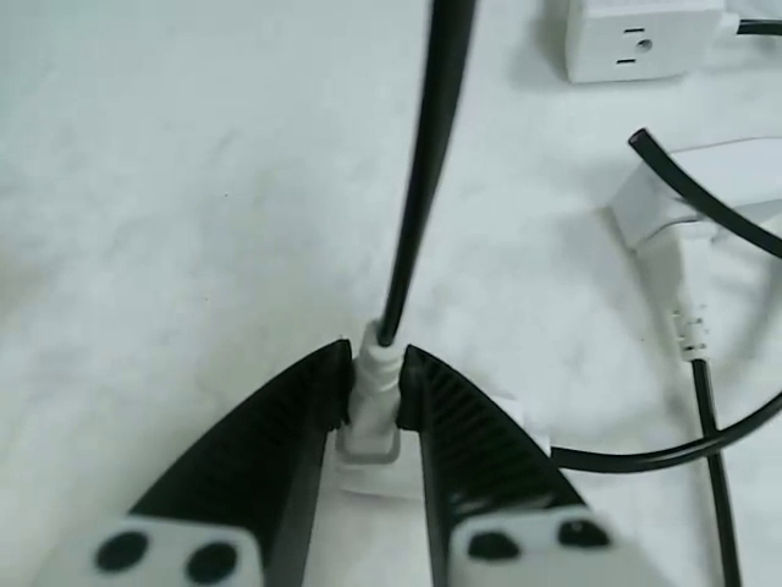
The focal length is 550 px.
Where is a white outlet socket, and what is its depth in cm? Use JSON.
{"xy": [638, 37], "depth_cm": 20.1}
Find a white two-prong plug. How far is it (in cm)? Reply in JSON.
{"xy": [369, 410], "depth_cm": 12.8}
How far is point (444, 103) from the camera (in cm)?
7.0
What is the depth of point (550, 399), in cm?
16.7
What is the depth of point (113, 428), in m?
0.176
